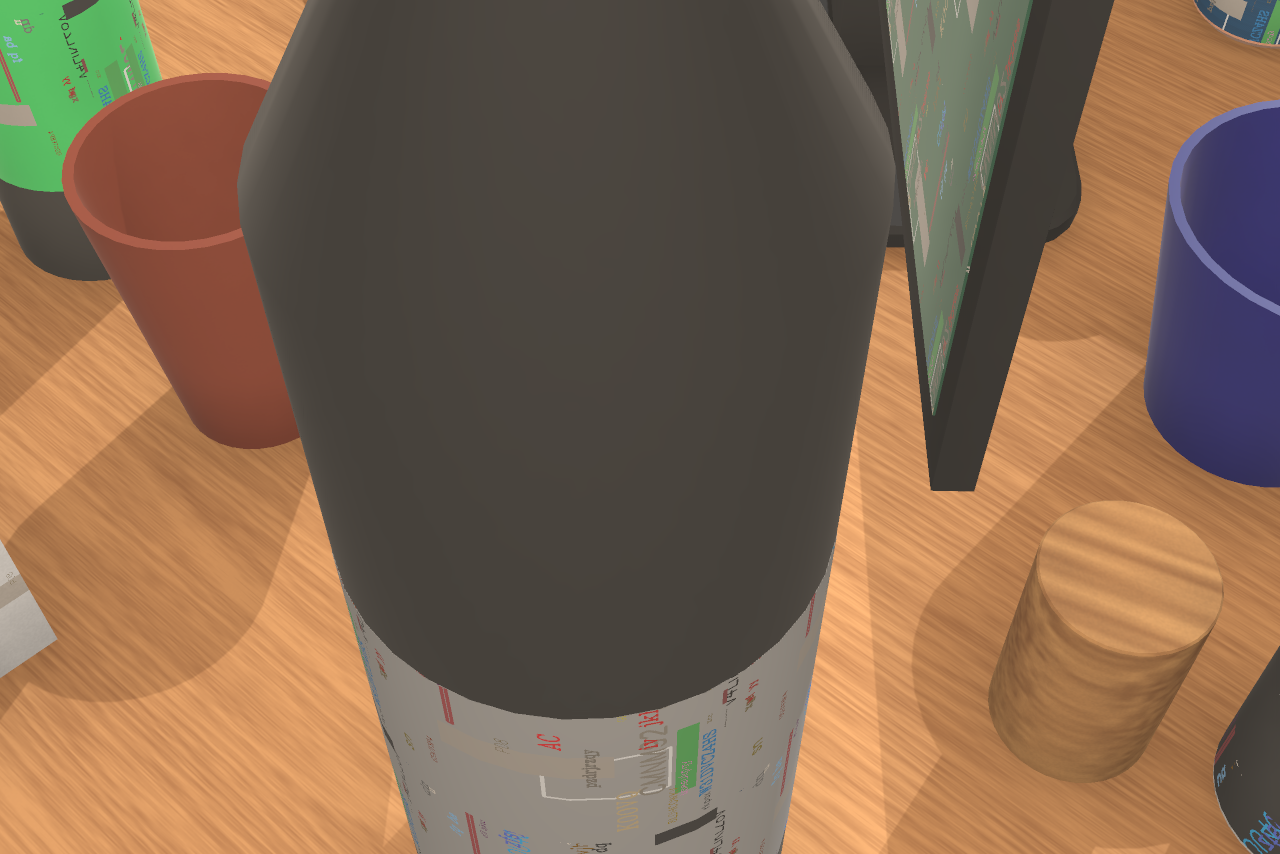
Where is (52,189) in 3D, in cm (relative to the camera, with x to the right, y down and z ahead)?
(-17.9, -7.3, 48.4)

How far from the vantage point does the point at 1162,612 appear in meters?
0.362

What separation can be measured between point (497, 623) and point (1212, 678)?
26.8 cm

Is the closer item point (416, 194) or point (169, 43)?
point (416, 194)

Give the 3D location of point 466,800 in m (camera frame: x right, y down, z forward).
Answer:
(-0.031, 0.067, 0.284)

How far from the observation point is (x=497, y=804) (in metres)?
0.279

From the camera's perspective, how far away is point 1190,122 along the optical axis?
562 mm

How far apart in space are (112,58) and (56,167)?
4.0cm

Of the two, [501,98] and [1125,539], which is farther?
[1125,539]

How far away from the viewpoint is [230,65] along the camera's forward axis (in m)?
0.582

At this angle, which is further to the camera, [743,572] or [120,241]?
[120,241]

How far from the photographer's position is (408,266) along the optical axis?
0.183 metres

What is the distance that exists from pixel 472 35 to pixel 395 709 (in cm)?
14.3

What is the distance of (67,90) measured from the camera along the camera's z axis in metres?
0.457

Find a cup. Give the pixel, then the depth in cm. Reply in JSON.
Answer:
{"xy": [192, 288], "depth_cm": 40.6}

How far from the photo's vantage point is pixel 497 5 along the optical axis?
0.167 m

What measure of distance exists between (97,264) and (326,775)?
19.8cm

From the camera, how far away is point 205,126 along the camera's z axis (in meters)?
0.442
